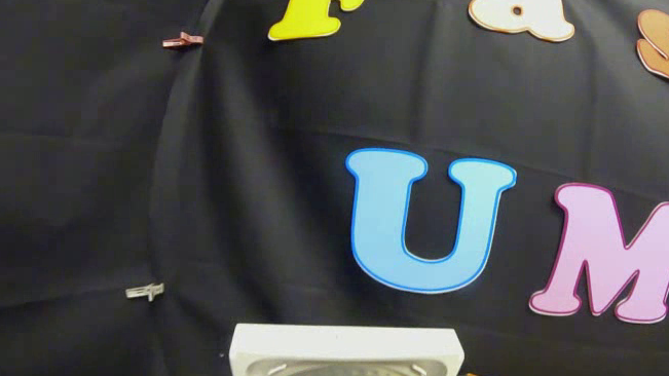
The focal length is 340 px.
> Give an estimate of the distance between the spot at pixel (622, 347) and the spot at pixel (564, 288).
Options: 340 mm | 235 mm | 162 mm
235 mm
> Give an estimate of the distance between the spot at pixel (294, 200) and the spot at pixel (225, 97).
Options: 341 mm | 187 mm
341 mm
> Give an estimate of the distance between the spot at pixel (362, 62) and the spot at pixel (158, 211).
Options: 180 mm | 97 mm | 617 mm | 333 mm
617 mm
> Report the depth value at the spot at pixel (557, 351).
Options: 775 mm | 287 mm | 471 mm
471 mm
